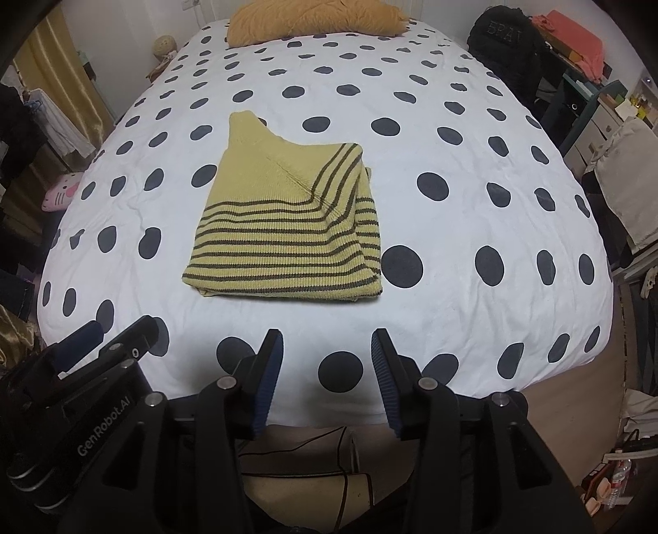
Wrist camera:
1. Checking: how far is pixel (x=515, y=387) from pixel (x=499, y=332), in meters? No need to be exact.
0.12 meters
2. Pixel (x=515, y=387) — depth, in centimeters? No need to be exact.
30 centimeters
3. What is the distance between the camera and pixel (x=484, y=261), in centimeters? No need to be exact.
33 centimeters
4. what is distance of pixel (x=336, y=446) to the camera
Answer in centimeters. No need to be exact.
64 centimeters
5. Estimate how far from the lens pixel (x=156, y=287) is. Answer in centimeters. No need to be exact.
34 centimeters
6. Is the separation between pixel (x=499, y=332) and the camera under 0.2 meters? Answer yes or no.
no
